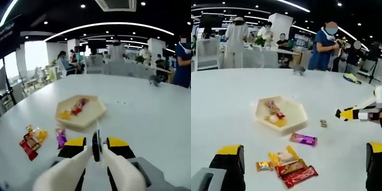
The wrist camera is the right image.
distance from camera to point (377, 55)?
[1] 148.8 cm
[2] 259.0 cm
[3] 450.9 cm
=> 1
Looking at this photo, would you say the purple foil-wrapped candy near (304, 138) is nearer to the camera than the tiny dark scrap near (324, 122)?
[1] Yes
[2] No
=> 1
Give me the depth of point (248, 140).
[1] 14.8 cm
[2] 31.5 cm
=> 2
checking depth order, point (240, 128) or the large white table near (226, 106) nearer the camera?
[1] the large white table near (226, 106)
[2] point (240, 128)
=> 2
